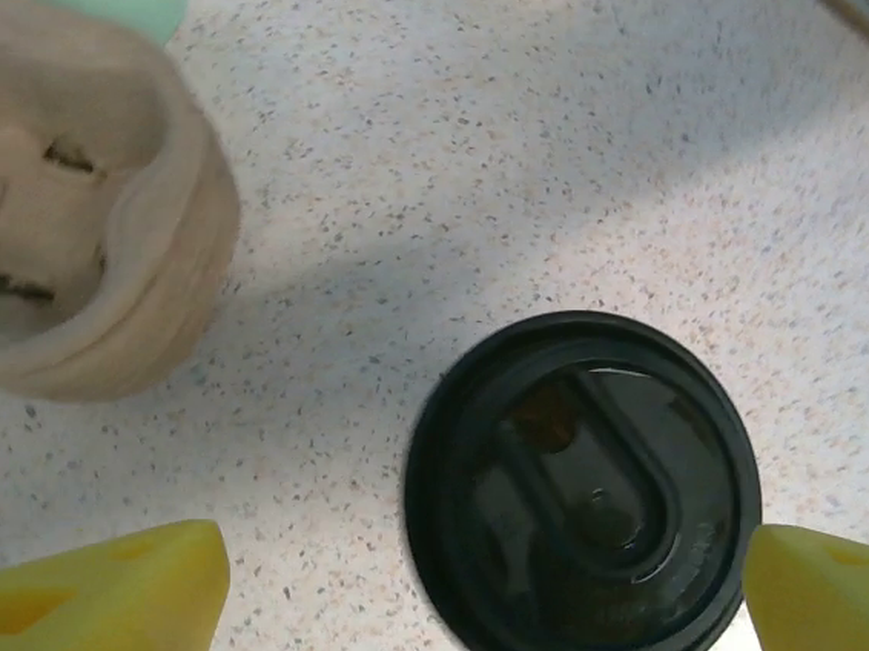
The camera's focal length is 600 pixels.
Relative to the hand, does the black lid fall on the left or right? Answer in JSON.
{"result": "right"}
Report fingertip-to-top brown pulp cup carrier at 65,333 range. [cm] Answer in JSON.
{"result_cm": 12.5}
how far is the black lid in front of gripper along the direction its pointing
[cm] Answer in JSON.
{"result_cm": 3.5}
